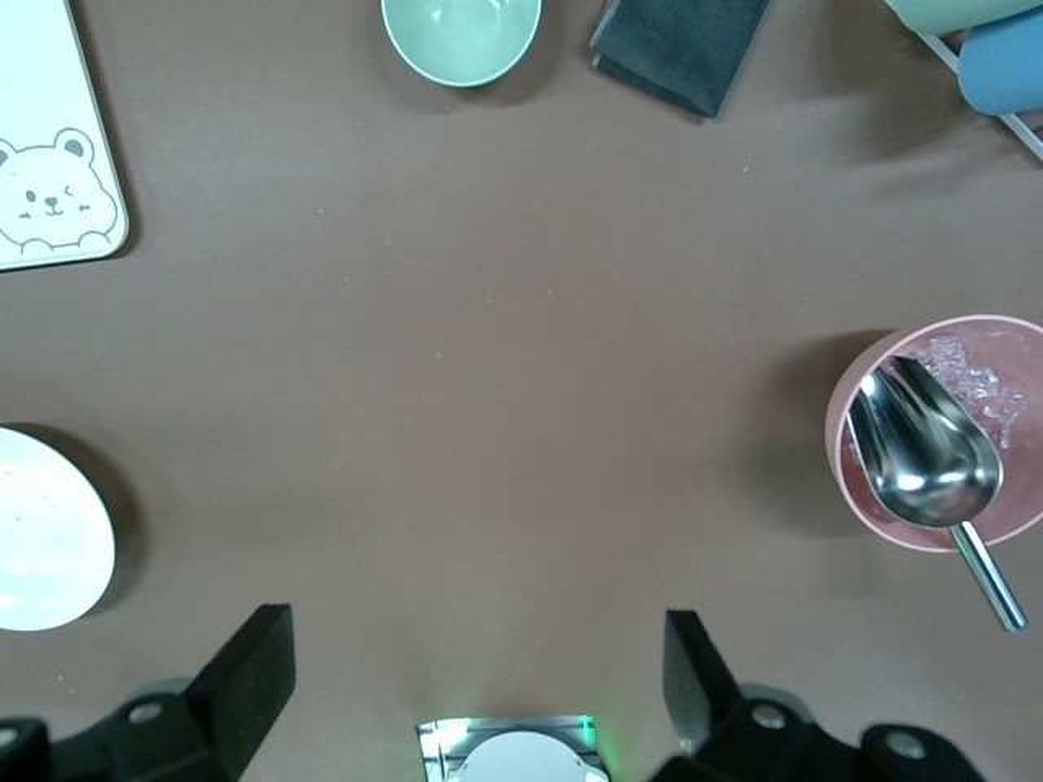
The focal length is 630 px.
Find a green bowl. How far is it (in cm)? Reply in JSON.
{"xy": [460, 36], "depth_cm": 51.8}
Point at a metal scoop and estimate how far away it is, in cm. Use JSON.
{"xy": [923, 456], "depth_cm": 52.8}
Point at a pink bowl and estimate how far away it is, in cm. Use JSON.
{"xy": [858, 478], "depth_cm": 56.6}
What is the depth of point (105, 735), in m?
0.10
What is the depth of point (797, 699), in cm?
67.5
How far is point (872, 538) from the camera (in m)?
0.62
